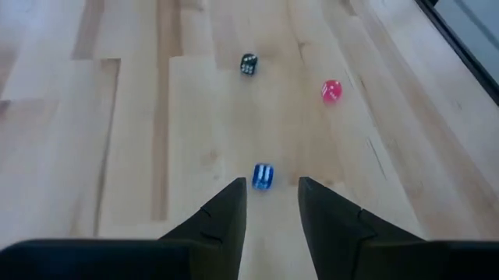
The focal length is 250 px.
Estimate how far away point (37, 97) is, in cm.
20.5
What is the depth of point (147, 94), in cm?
21.7
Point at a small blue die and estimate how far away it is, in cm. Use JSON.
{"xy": [263, 169], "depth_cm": 17.9}
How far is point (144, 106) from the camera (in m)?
0.210
